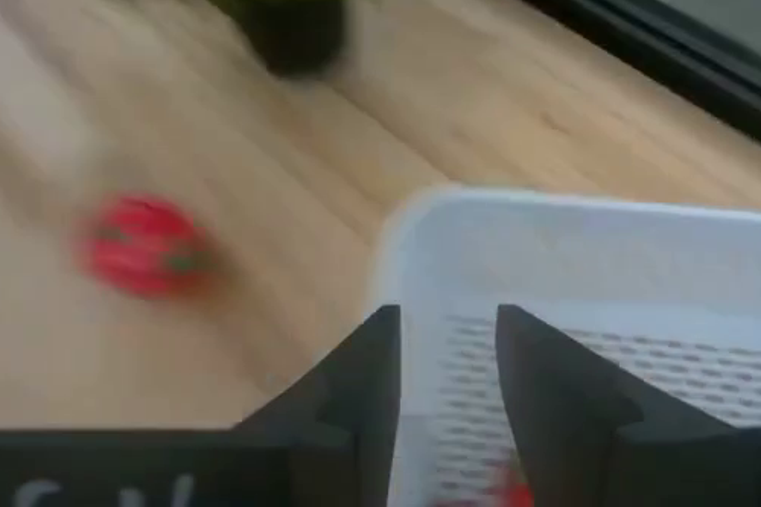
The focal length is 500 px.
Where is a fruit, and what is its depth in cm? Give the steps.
Pixel: (146, 247)
Opposite edges: (146, 197), (146, 294)
Size in pixels = 294 - 197 = 97 px
Actual size ≈ 4.6 cm
Distance from the camera = focal length · actual size / size in pixels = 500 · 4.6 / 97 = 23.7 cm
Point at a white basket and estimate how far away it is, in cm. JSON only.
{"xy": [735, 302], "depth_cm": 22.7}
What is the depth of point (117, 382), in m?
0.241
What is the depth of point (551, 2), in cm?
31.7
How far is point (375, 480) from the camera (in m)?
0.071
